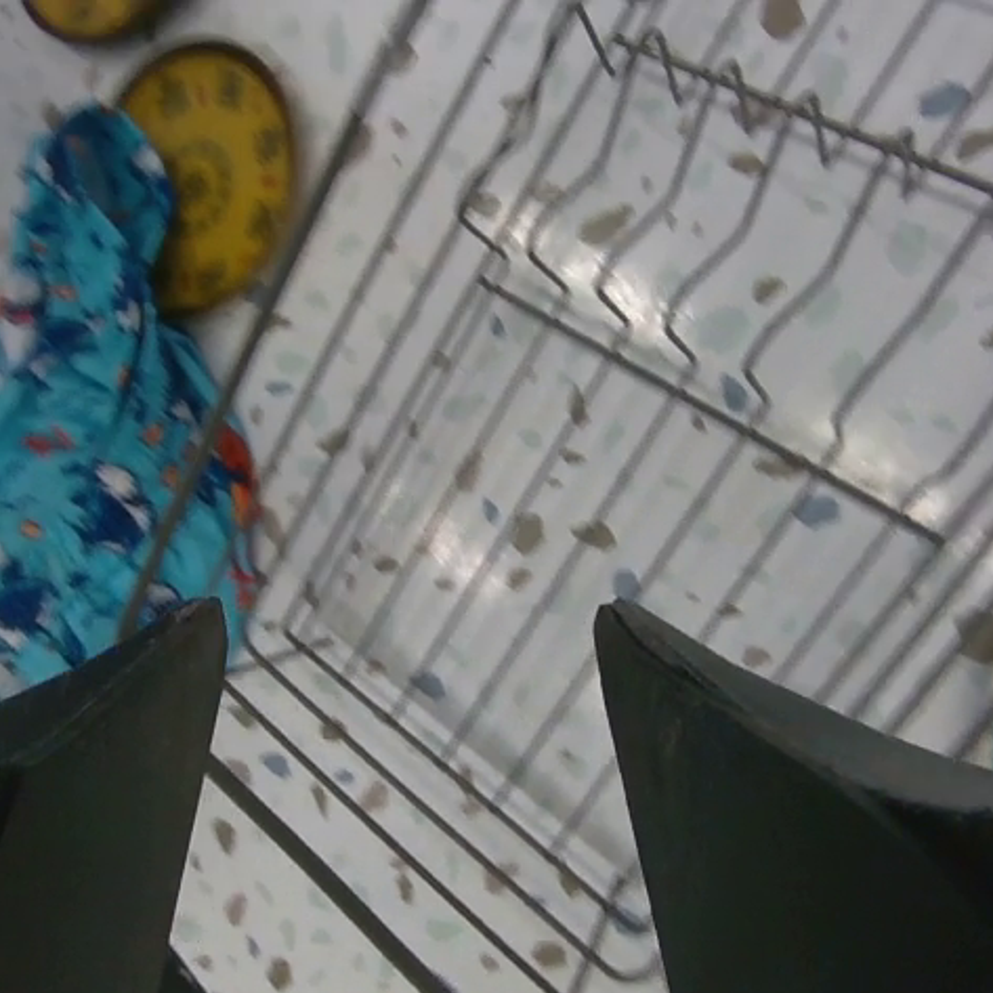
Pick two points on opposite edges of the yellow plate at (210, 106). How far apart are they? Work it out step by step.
True size: about 14.0 cm
Edges: (192, 46), (239, 293)
Apparent size = sqrt((239 - 192)^2 + (293 - 46)^2) = 251 px
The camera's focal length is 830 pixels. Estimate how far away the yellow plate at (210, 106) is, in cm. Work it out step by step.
Distance = focal length * true size / apparent size = 830 * 14.0 / 251 = 46.3 cm
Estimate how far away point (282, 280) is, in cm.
43.5
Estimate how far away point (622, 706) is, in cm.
13.2
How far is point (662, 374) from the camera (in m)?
0.35
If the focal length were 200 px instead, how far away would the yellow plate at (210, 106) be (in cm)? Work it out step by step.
Distance = focal length * true size / apparent size = 200 * 14.0 / 251 = 11.2 cm
